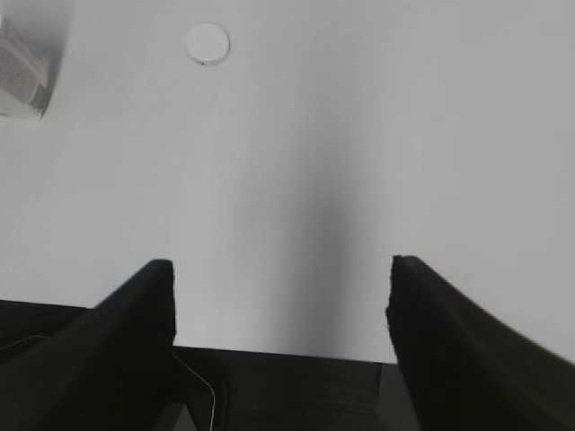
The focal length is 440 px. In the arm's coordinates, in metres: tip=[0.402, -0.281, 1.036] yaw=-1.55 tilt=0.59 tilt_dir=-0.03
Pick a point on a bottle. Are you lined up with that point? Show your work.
Bottle: pixel (20, 75)
Going straight down, the gripper lands at: (268, 278)
Error right in the image ~ -0.189 m
Error up in the image ~ 0.154 m
Image right, in the arm's axes = (cos(yaw), sin(yaw)) = (cos(-1.55), sin(-1.55)) = (0.021, -1.000)
Image up, in the arm's axes = (-sin(yaw), cos(yaw)) = (1.000, 0.021)
Move = error right * image right + error up * image up = -0.189 * (0.021, -1.000) + 0.154 * (1.000, 0.021) = (0.150, 0.192) m
Target = tip + move = (0.402, -0.281) + (0.150, 0.192) = (0.552, -0.089) m
Length of the move = sqrt(0.150**2 + 0.192**2) = 0.244 m
Lined up (within 0.02 m)? 0.244 >= 0.02, so no
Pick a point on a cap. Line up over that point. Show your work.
Cap: pixel (207, 42)
Going straight down, the gripper lands at: (268, 278)
Error right in the image ~ -0.056 m
Error up in the image ~ 0.214 m
Image right, in the arm's axes = (cos(yaw), sin(yaw)) = (cos(-1.55), sin(-1.55)) = (0.021, -1.000)
Image up, in the arm's axes = (-sin(yaw), cos(yaw)) = (1.000, 0.021)
Move = error right * image right + error up * image up = -0.056 * (0.021, -1.000) + 0.214 * (1.000, 0.021) = (0.213, 0.060) m
Target = tip + move = (0.402, -0.281) + (0.213, 0.060) = (0.615, -0.221) m
Length of the move = sqrt(0.213**2 + 0.060**2) = 0.221 m
Lined up to begin with (within 0.02 m)? 0.221 >= 0.02, so no
